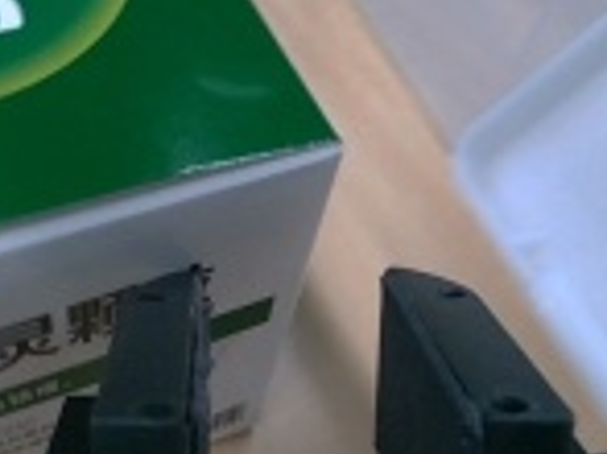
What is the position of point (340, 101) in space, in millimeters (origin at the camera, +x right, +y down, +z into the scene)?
(8, -29, 210)

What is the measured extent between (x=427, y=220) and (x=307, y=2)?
68 millimetres

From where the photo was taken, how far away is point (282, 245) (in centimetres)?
9.7

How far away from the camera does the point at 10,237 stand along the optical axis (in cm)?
9.0

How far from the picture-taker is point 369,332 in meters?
0.176

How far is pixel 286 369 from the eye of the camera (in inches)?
6.63

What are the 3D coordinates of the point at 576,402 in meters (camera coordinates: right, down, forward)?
(0.051, 0.033, 0.174)

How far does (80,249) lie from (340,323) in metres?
0.090

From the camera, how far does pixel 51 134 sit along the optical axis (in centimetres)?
9.7

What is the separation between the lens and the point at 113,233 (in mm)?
94

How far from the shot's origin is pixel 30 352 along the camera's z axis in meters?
0.093

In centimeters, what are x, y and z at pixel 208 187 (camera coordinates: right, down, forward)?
(-1.1, -0.4, 9.8)

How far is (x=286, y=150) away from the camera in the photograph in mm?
101

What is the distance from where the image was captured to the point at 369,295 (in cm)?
18.1
